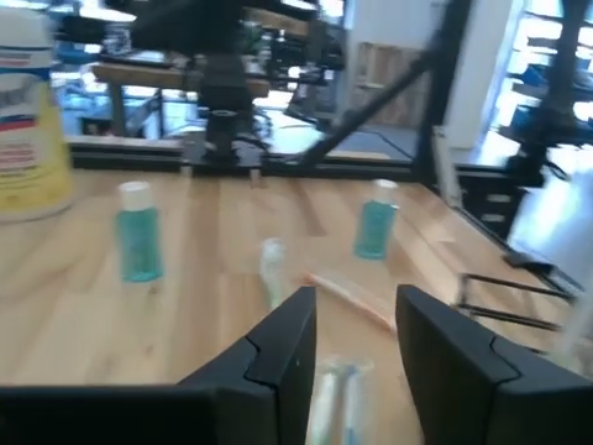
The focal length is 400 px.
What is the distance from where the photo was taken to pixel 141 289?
36.9 centimetres

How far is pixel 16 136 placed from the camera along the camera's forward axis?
42.6cm

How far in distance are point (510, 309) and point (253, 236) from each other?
29.1 cm

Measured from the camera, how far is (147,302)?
353 millimetres

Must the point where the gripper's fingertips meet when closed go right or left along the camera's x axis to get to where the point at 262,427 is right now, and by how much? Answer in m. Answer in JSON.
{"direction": "left", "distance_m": 0.022}

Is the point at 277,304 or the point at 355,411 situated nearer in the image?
the point at 355,411

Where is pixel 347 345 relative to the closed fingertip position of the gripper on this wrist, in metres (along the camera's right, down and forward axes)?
(0.025, 0.081, 0.216)

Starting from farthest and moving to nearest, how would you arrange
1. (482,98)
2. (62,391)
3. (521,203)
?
(482,98), (521,203), (62,391)

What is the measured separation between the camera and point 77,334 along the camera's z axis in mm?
312

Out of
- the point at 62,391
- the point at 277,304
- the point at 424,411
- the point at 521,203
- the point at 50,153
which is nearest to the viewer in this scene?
the point at 62,391

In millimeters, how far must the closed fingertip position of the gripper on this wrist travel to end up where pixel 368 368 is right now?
216

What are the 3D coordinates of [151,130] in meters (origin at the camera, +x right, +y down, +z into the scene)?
(-0.992, -0.632, 2.820)

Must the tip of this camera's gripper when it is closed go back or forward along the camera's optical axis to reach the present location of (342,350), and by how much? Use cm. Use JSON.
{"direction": "forward", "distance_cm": 21.0}

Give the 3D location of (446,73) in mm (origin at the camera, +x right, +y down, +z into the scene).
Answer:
(251, -249, 652)

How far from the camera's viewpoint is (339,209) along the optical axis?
0.581m

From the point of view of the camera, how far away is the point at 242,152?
2.261 feet

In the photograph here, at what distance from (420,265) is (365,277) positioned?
0.081 m

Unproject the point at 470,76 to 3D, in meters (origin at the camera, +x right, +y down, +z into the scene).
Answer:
(1.887, -1.592, 4.221)

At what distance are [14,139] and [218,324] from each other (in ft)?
0.966

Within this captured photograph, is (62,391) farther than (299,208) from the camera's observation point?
No

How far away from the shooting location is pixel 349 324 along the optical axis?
1.140ft

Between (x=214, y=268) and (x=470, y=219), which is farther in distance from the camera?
(x=470, y=219)

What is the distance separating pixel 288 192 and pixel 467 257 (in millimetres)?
279

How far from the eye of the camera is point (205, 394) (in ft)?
0.115

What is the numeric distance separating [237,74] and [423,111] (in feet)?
1.065

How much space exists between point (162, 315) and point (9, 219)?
0.800 feet

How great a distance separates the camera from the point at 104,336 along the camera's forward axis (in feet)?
1.023
